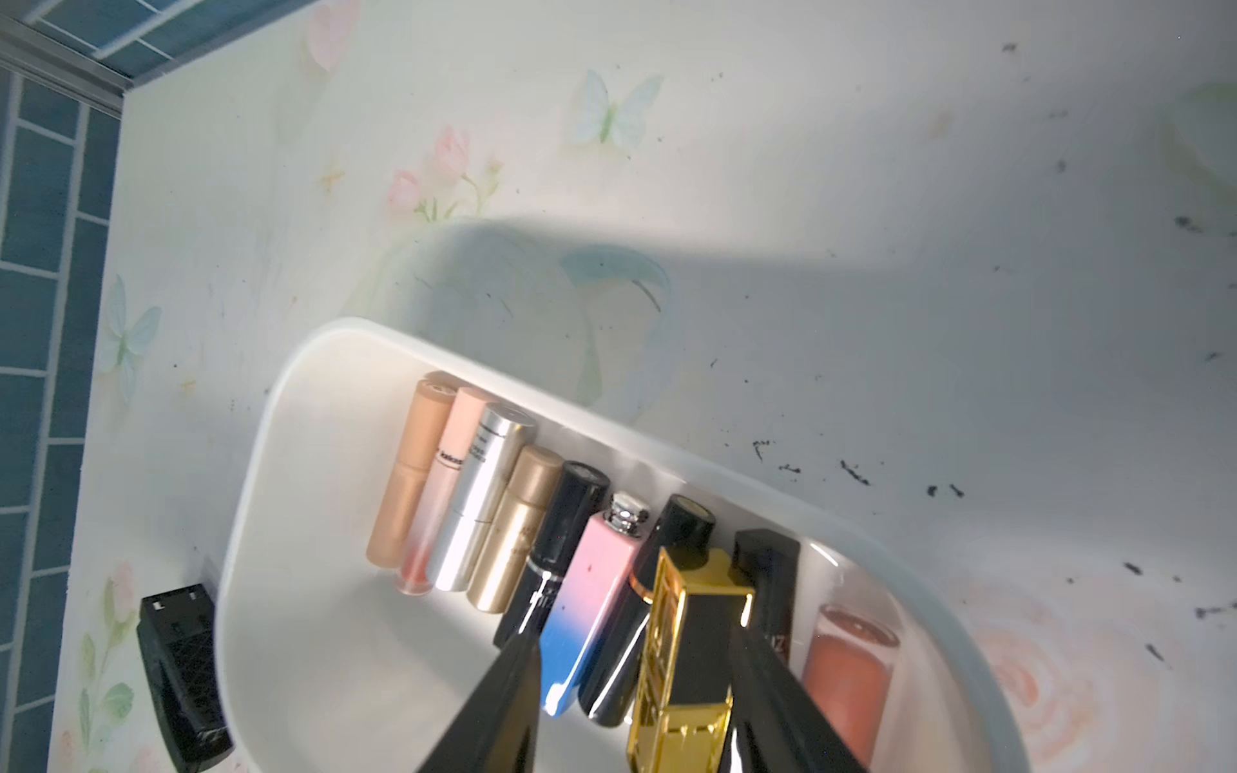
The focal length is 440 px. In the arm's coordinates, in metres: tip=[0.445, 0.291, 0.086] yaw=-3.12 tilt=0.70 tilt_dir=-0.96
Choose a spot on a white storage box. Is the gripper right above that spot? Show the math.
White storage box: at (354, 667)
Spot straight below the gripper: (674, 601)
Gap right in the picture ≈ -0.164 m
Gap up in the picture ≈ -0.056 m
Picture right, in the arm's axes = (cos(yaw), sin(yaw)) = (cos(-3.12), sin(-3.12)) = (-1.000, -0.022)
Picture up, in the arm's axes = (-sin(yaw), cos(yaw)) = (0.022, -1.000)
Move = gap right × picture right + gap up × picture up = -0.164 × (-1.000, -0.022) + (-0.056) × (0.022, -1.000) = (0.163, 0.060) m
New position = tip + move = (0.445, 0.291) + (0.163, 0.060) = (0.608, 0.351) m
Distance to move = √(0.163² + 0.060²) = 0.174 m
Lined up (within 0.02 m)? 0.174 ≥ 0.02, so no
